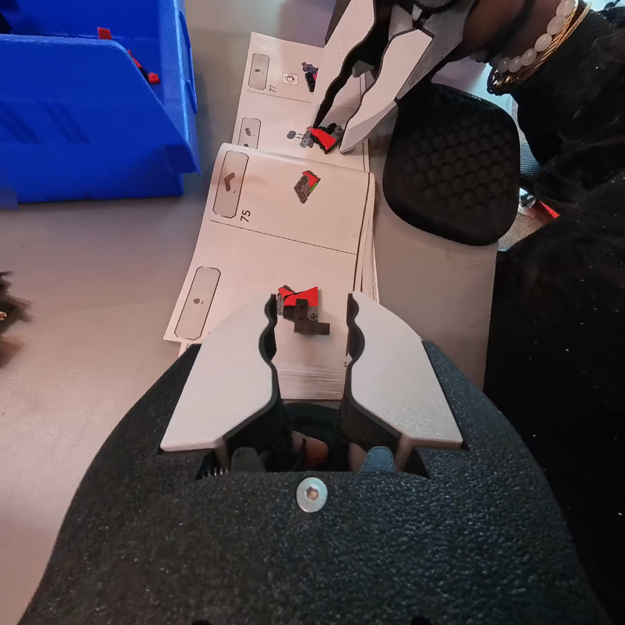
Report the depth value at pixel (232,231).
19.9 cm.

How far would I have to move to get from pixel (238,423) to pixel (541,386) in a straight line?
19.8 cm.

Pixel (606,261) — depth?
16.2 cm.

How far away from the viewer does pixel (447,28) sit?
18.2 cm.

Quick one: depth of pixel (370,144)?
25.9 cm.

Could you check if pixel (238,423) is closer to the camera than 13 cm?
Yes.

